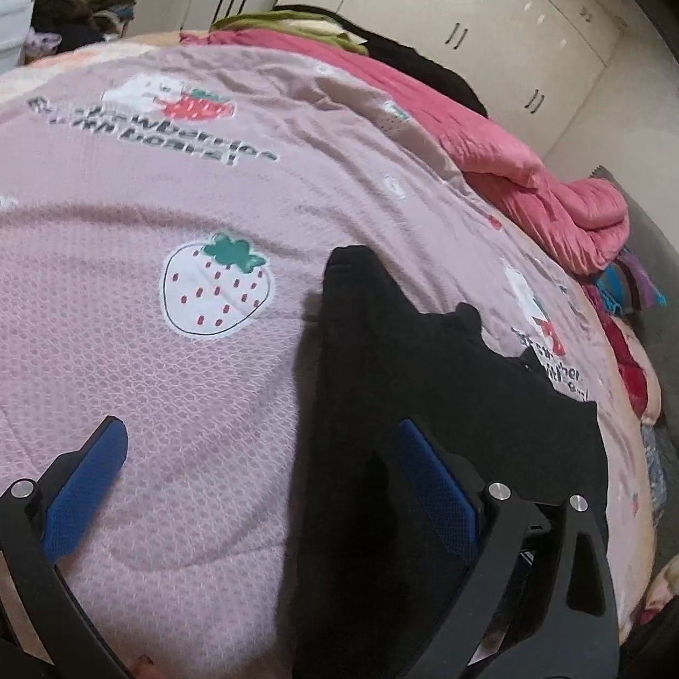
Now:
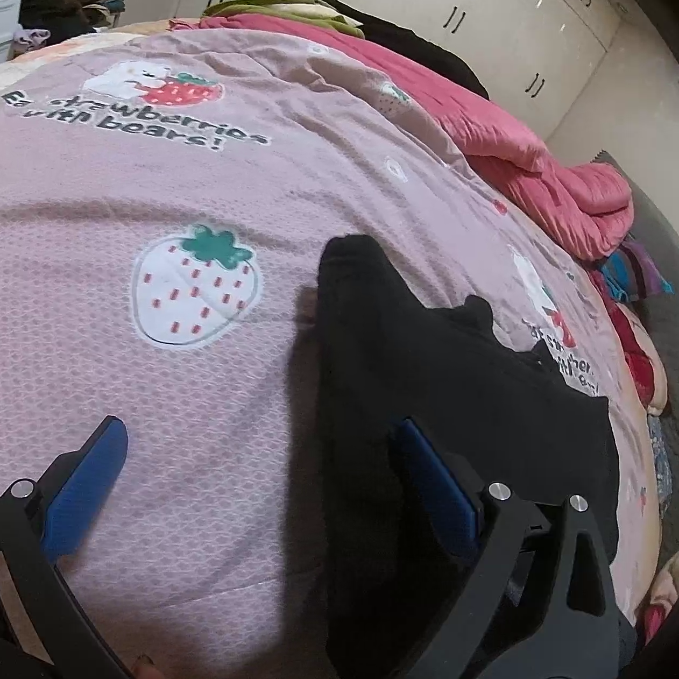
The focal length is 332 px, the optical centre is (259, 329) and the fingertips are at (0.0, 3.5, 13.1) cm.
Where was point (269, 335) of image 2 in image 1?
[281, 330]
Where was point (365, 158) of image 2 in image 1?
[365, 176]
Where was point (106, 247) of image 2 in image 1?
[138, 248]
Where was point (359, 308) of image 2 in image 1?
[358, 308]
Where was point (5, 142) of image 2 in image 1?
[32, 145]
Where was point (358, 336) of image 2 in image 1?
[357, 331]
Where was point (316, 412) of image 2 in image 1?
[318, 403]
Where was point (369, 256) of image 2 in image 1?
[368, 265]
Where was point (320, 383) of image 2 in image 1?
[321, 378]
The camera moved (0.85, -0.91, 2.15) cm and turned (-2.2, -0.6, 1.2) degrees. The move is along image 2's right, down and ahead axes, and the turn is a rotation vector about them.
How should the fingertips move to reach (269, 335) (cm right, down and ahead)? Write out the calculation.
In image 1: (281, 330)
Lens distortion: small
With the camera's turn undone = (281, 330) rotated by (2.2, 0.6, -1.2) degrees = (284, 317)
Parallax in y = 317 - 335 = -18 px
Pixels from centre = 317 - 329 = -12 px
Depth = (focal length × move down - pixels from centre × move ahead) / parallax = (332 × (-0.91) - (-12) × 2.15) / (-18) = (-302.12 - (-25.8)) / (-18) = -276.32 / (-18) = 15.4 cm
Right of the camera = (x - centre x) × depth / focal length = (269 - 259) × 15.4 / 332 = 0.5 cm
Down from the camera = (y - centre y) × depth / focal length = (335 - 329) × 15.4 / 332 = 0.3 cm
From the fingertips = (right, down, depth) - fingertips = (0.5, 0.3, 15.4) - (0.0, 3.5, 13.1) = (0.5, -3.2, 2.3) cm
Between the fingers? no
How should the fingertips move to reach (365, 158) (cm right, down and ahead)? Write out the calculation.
In image 1: (365, 176)
Lens distortion: too large to triangulate
Depth ≈ 27.9 cm
Right of the camera ≈ 10.2 cm
Down from the camera ≈ -16.5 cm
From the fingertips = (right, down, depth) - fingertips = (10.2, -16.5, 27.9) - (0.0, 3.5, 13.1) = (10.2, -20.0, 14.8) cm
Between the fingers? no
